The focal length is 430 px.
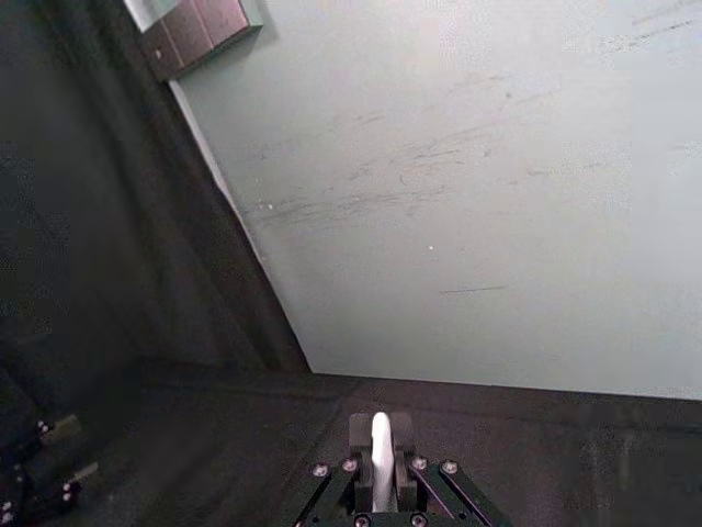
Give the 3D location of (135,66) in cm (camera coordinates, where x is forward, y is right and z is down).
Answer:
(82.3, -41.3, -38.0)

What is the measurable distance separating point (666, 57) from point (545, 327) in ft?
1.385

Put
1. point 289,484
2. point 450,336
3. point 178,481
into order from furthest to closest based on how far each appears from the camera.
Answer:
point 450,336
point 178,481
point 289,484

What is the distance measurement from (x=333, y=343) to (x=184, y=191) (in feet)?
1.537

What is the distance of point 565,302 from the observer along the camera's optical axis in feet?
2.284

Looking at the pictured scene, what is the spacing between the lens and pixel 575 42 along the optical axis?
53.0cm

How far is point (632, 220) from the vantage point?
0.593 meters

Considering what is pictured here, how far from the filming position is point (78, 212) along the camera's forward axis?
0.811 m

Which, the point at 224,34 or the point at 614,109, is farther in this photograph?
the point at 224,34

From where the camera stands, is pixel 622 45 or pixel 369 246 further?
pixel 369 246

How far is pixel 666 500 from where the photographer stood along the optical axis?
0.295 metres

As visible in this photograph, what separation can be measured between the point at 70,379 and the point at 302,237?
527 millimetres

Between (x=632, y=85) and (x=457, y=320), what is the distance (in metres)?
0.457

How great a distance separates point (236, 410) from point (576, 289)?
54.1 centimetres

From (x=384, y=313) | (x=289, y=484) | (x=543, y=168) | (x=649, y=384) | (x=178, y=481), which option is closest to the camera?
(x=289, y=484)

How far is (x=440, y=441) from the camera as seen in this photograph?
0.408 meters

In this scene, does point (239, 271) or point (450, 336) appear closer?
point (450, 336)

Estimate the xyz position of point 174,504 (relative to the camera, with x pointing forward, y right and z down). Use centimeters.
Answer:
(45.8, -18.8, 25.7)

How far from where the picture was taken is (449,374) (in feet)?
2.916

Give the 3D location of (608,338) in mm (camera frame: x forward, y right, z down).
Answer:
(691, 415, 120)

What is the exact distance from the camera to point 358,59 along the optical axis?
67.0 cm

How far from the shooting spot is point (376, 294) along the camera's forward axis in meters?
0.881

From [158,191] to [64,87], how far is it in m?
0.238
